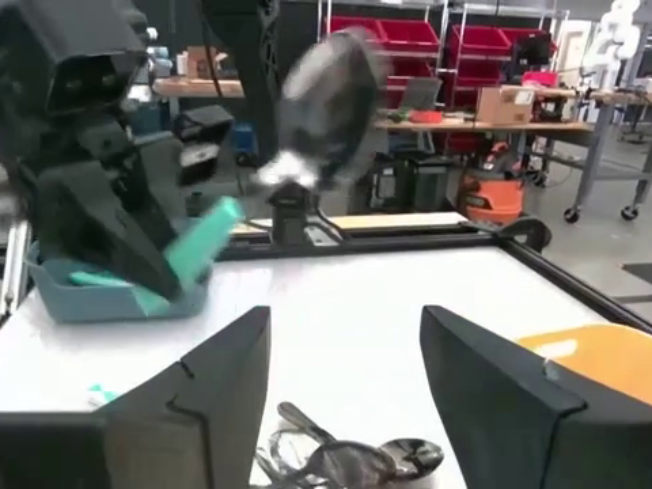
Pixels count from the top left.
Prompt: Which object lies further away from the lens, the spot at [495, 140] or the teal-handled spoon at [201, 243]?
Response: The spot at [495, 140].

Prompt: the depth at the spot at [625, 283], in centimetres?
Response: 264.2cm.

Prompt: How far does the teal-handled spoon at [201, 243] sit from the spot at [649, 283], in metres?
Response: 3.158m.

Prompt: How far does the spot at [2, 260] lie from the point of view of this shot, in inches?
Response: 23.1in.

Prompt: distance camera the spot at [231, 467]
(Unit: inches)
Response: 2.7in.

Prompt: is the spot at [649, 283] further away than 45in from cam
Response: Yes.

